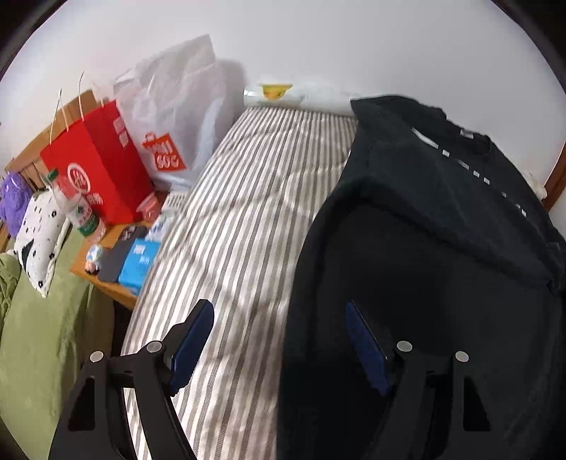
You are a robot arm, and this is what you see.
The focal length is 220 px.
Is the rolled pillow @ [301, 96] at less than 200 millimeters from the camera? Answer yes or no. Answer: No.
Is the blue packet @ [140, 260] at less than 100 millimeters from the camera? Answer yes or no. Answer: No.
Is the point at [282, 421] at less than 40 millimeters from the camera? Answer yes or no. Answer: No.
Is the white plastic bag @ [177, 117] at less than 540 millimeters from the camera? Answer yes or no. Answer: Yes.
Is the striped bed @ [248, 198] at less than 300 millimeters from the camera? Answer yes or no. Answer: Yes.
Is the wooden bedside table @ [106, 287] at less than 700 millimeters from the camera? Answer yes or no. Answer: Yes.
